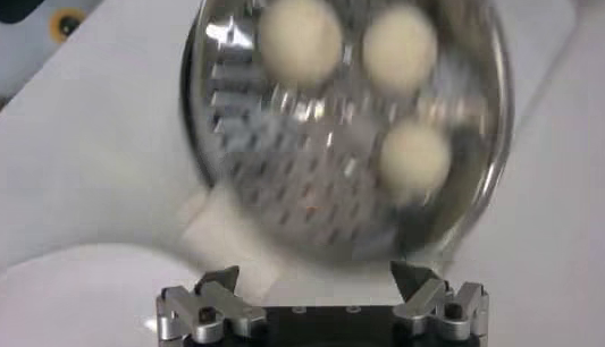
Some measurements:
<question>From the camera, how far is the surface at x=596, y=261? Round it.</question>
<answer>Roughly 46 centimeters from the viewpoint.</answer>
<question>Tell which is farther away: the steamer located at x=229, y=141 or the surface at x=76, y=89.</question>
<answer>The surface at x=76, y=89, I'd say.</answer>
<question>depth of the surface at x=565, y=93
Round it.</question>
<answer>67 centimeters, roughly.</answer>
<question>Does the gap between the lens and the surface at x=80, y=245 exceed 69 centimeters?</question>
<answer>No</answer>
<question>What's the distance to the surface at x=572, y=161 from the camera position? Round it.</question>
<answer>Looks like 58 centimeters.</answer>
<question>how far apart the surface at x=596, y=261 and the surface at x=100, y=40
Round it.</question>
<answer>65 centimeters</answer>
